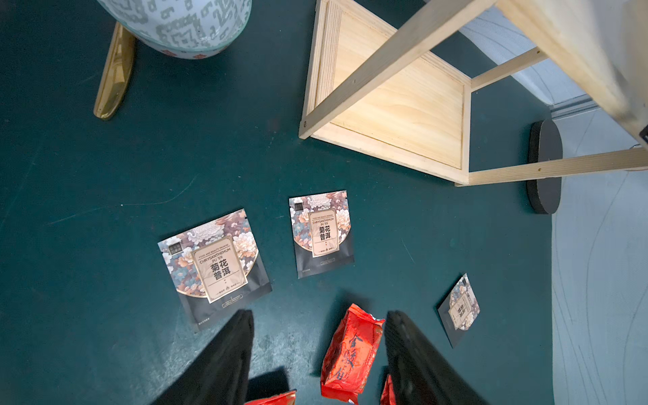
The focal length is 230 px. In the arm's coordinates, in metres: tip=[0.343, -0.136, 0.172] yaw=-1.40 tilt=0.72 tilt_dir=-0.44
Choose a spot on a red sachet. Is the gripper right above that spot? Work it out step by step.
Red sachet: pixel (349, 356)
Going straight down, the gripper lands at: (251, 261)
Error right in the image ≈ 0.106 m
Error up in the image ≈ -0.103 m
Image right, in the arm's axes = (cos(yaw), sin(yaw)) = (cos(-1.40), sin(-1.40)) = (0.170, -0.985)
Image up, in the arm's axes = (-sin(yaw), cos(yaw)) = (0.985, 0.170)
Move = error right * image right + error up * image up = 0.106 * (0.170, -0.985) + (-0.103) * (0.985, 0.170) = (-0.083, -0.122) m
New position = tip + move = (0.343, -0.136) + (-0.083, -0.122) = (0.260, -0.258) m
Length of the move = sqrt((-0.083)^2 + (-0.122)^2) = 0.148 m
Lined up (within 0.02 m)? 0.148 >= 0.02, so no
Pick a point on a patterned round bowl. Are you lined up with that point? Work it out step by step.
Patterned round bowl: pixel (185, 28)
Going straight down, the gripper lands at: (251, 261)
Error right in the image ≈ -0.063 m
Error up in the image ≈ 0.168 m
Image right, in the arm's axes = (cos(yaw), sin(yaw)) = (cos(-1.40), sin(-1.40)) = (0.170, -0.985)
Image up, in the arm's axes = (-sin(yaw), cos(yaw)) = (0.985, 0.170)
Move = error right * image right + error up * image up = -0.063 * (0.170, -0.985) + 0.168 * (0.985, 0.170) = (0.155, 0.091) m
New position = tip + move = (0.343, -0.136) + (0.155, 0.091) = (0.498, -0.045) m
Length of the move = sqrt(0.155^2 + 0.091^2) = 0.180 m
Lined up (within 0.02 m)? 0.180 >= 0.02, so no
